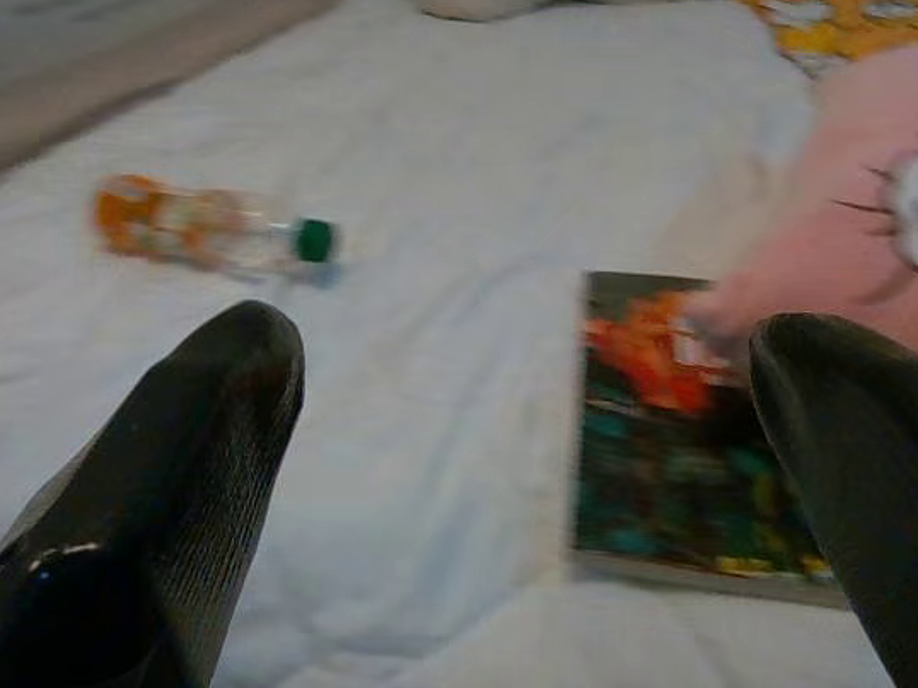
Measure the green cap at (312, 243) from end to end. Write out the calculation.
Real size ≈ 2.9 cm
Opposite edges: (310, 262), (316, 220)
Size in pixels = √((316 - 310)² + (262 - 220)²) = 42 px
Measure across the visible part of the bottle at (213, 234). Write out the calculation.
Real size ≈ 5.8 cm
Opposite edges: (208, 269), (221, 190)
Size in pixels = √((221 - 208)² + (269 - 190)²) = 80 px
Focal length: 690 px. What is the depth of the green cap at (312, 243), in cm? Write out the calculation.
Depth = focal length · real size / size in pixels = 690 · 2.9 / 42 = 47.6 cm
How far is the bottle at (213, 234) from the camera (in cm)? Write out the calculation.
Depth = focal length · real size / size in pixels = 690 · 5.8 / 80 = 50.0 cm
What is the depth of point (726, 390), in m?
0.359
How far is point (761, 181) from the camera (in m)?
0.576
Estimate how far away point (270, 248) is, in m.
0.515
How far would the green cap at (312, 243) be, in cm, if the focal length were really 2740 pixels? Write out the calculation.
Depth = focal length · real size / size in pixels = 2740 · 2.9 / 42 = 189.2 cm
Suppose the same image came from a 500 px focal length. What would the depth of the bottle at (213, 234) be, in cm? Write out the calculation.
Depth = focal length · real size / size in pixels = 500 · 5.8 / 80 = 36.2 cm
